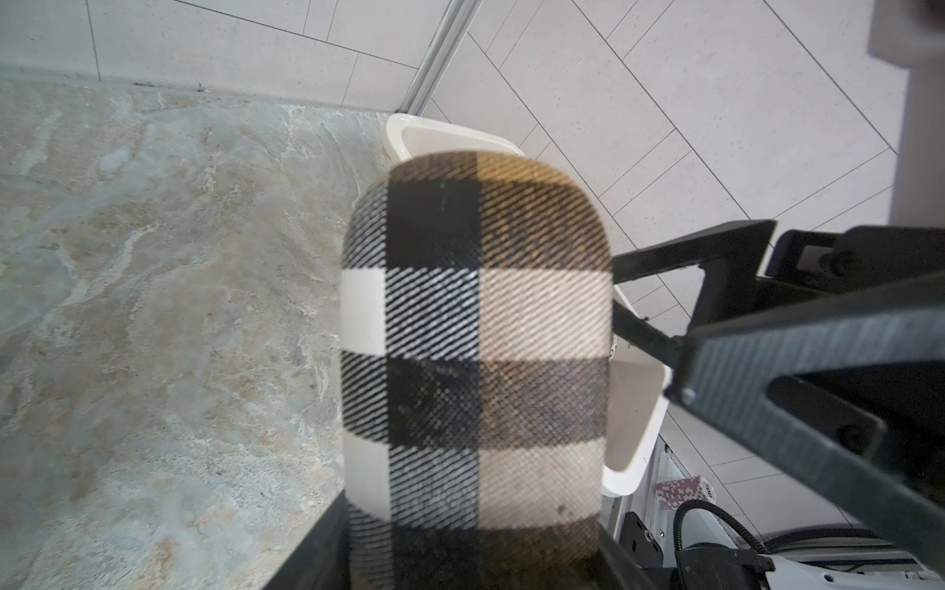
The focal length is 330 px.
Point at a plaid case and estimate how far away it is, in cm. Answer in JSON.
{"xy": [477, 261], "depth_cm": 5.8}
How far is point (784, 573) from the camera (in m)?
0.300
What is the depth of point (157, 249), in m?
0.277
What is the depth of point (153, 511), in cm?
20.6
